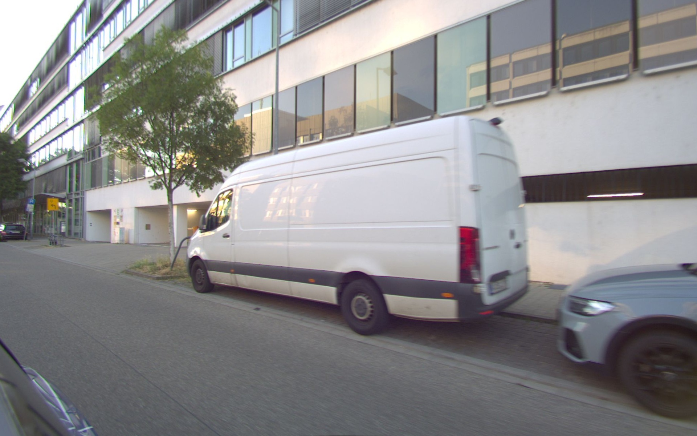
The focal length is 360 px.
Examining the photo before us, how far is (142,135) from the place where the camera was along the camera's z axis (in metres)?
10.3

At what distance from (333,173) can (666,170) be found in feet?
24.2

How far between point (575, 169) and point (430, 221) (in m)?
5.37

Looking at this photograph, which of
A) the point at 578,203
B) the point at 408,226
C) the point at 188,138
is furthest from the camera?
the point at 188,138

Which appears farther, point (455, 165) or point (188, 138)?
point (188, 138)

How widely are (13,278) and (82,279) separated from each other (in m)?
2.27

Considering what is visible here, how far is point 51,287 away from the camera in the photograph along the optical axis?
8472 millimetres

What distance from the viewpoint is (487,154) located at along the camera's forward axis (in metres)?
3.89

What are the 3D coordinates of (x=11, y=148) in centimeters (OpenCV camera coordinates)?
(-3320, -666, 3622)

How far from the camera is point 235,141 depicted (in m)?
10.0

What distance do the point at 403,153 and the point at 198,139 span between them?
23.6 feet

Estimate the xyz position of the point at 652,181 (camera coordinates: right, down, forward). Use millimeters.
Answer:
(8066, -897, 9441)

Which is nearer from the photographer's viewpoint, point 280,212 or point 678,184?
point 280,212

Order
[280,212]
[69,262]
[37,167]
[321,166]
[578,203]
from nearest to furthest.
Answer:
[321,166], [280,212], [578,203], [69,262], [37,167]

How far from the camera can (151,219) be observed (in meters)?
24.2

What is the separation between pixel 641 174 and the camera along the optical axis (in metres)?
8.17

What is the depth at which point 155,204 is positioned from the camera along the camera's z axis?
2126 centimetres

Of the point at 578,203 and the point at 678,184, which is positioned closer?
the point at 578,203

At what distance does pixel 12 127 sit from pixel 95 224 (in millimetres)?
42309

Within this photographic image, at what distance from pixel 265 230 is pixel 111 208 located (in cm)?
2572

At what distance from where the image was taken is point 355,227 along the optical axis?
4.62m

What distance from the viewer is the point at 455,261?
12.3 feet

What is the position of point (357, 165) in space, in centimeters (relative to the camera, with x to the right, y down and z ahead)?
(19, -65, 473)
